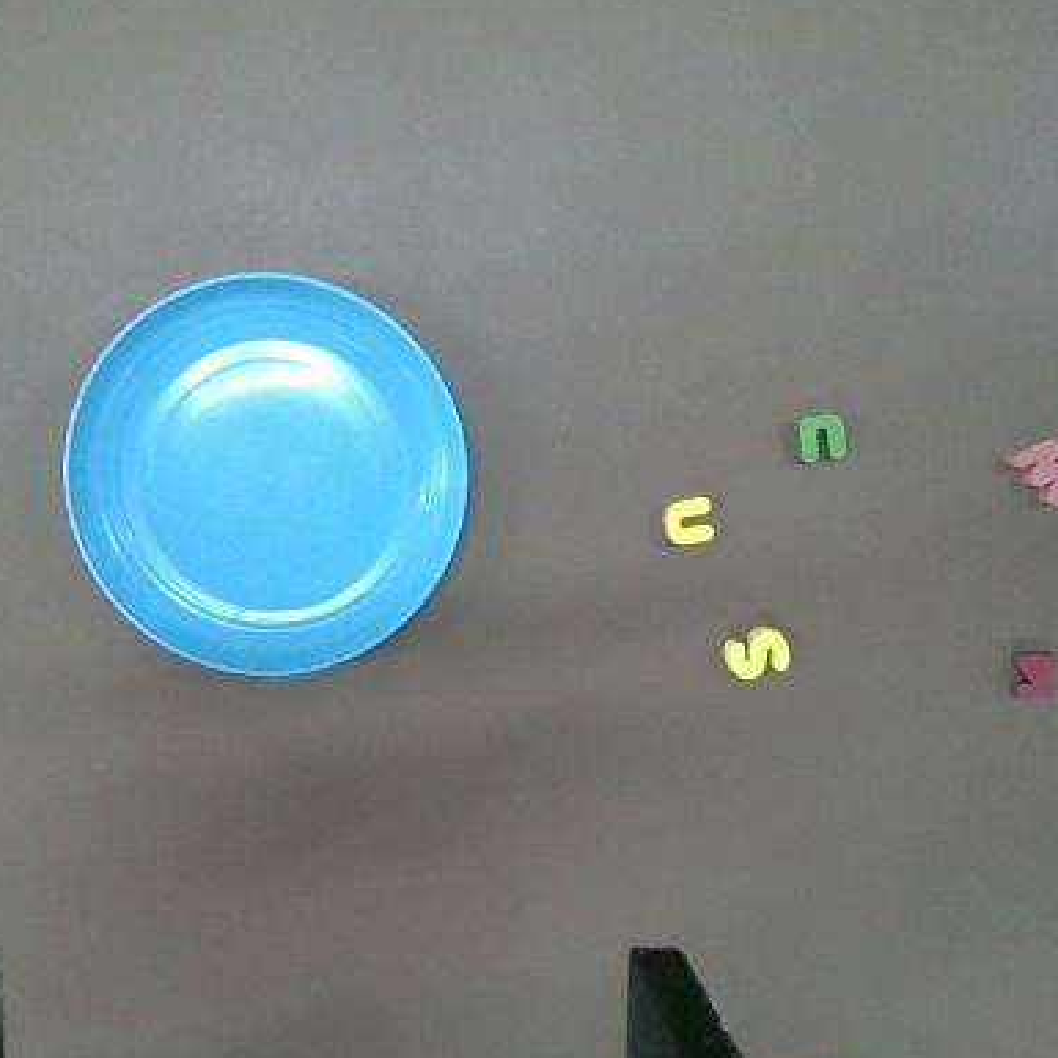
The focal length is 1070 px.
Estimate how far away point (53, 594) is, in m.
0.552
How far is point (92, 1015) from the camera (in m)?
0.588
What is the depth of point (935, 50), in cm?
52.0
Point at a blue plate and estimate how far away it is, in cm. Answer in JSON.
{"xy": [262, 446], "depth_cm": 53.6}
